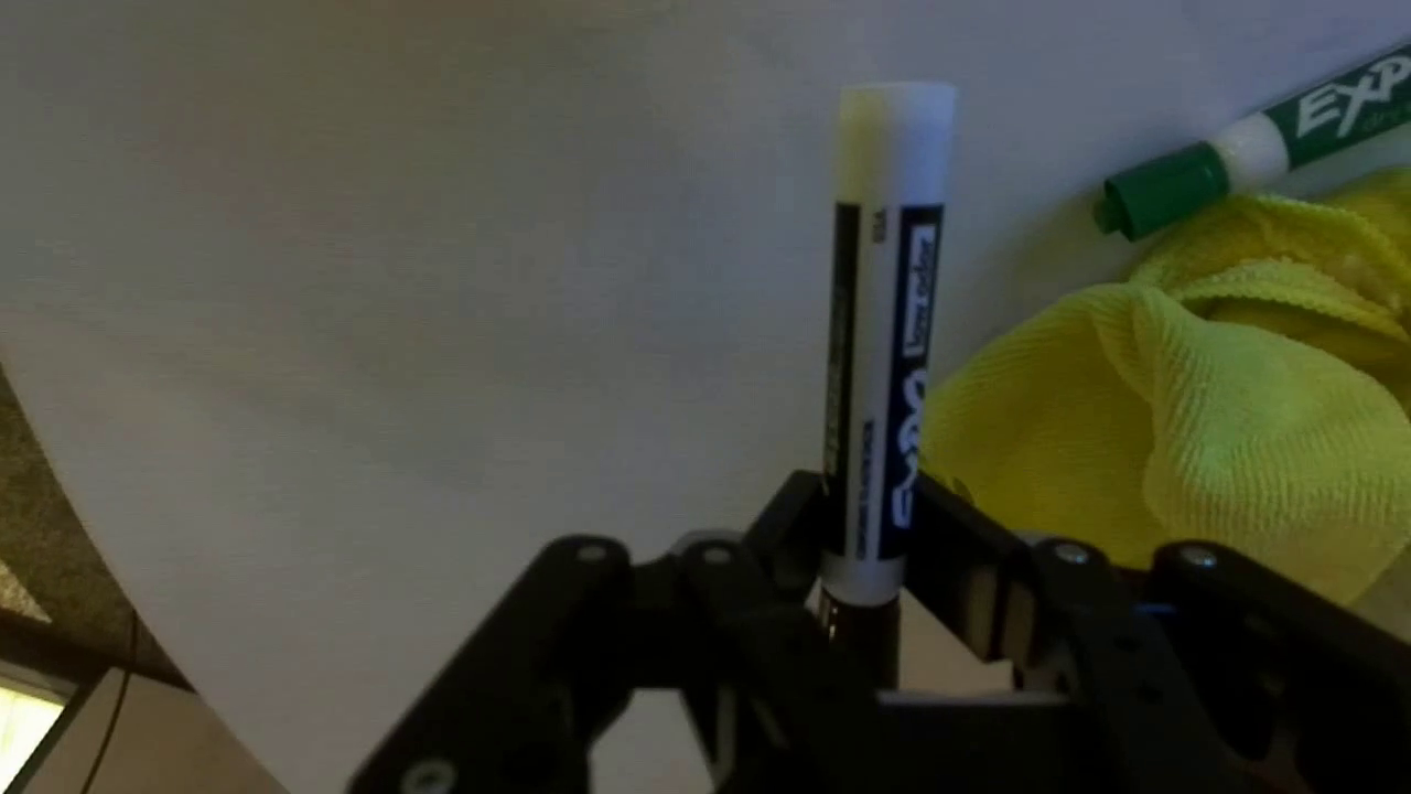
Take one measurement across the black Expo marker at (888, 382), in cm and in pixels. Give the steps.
Actual size ≈ 1.6 cm
Endpoints: (827, 377), (925, 386)
Apparent size = √((925 - 827)² + (386 - 377)²) = 98 px
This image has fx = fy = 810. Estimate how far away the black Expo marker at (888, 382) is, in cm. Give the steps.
Distance from the camera = focal length · actual size / apparent size = 810 · 1.6 / 98 = 13.2 cm
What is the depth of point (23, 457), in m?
1.250
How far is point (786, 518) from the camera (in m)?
0.139
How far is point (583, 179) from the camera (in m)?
0.212
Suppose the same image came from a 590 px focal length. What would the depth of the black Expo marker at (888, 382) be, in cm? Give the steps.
Distance from the camera = focal length · actual size / apparent size = 590 · 1.6 / 98 = 9.6 cm
